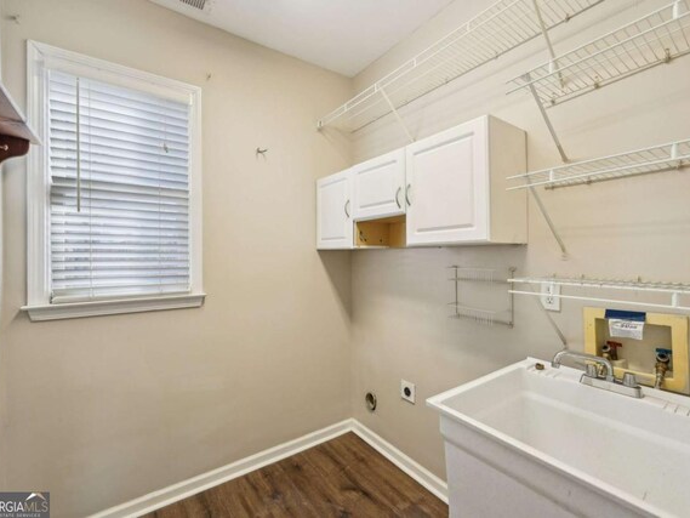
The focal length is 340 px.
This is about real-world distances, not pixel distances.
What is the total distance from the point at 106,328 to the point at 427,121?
84.5 inches

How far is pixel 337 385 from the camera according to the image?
8.69 feet

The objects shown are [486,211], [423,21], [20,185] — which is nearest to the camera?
[486,211]

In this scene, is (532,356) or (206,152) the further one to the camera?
(206,152)

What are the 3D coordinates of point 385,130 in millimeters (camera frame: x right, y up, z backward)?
(292, 918, -2383)

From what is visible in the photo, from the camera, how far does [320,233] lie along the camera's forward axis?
8.16 ft

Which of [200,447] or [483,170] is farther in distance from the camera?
[200,447]

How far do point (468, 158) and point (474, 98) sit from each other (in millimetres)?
552

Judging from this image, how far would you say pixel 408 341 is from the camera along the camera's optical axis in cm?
220

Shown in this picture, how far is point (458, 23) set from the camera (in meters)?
1.82

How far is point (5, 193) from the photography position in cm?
158

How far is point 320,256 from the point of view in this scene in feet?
8.43

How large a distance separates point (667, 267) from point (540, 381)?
24.3 inches

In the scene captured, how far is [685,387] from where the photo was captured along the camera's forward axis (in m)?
1.08

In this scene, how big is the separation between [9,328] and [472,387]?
205 cm

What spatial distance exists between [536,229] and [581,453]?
2.96ft

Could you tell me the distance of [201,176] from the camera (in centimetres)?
207

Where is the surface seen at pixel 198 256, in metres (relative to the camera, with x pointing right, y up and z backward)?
(-0.87, 0.01, -2.05)

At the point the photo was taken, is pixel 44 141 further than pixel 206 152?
No

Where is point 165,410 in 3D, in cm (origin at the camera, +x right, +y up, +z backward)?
(-102, -87, -197)

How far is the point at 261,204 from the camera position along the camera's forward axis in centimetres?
230

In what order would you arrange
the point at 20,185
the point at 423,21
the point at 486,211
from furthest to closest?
the point at 423,21 → the point at 20,185 → the point at 486,211

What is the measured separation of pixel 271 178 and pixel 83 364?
1.48m
